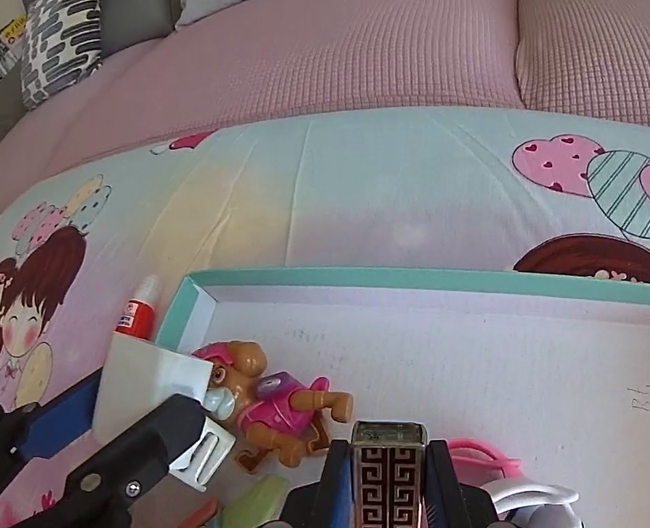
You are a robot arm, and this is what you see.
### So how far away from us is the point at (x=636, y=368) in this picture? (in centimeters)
Approximately 14.6 centimeters.

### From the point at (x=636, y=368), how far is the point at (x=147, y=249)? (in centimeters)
Approximately 33.1 centimeters.

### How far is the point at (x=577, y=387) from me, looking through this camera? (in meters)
Approximately 0.152 meters.

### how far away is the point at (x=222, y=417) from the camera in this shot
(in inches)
Approximately 6.9 inches.

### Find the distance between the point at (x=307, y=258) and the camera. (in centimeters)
Approximately 24.8 centimeters.

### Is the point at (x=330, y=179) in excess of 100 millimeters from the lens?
Yep.

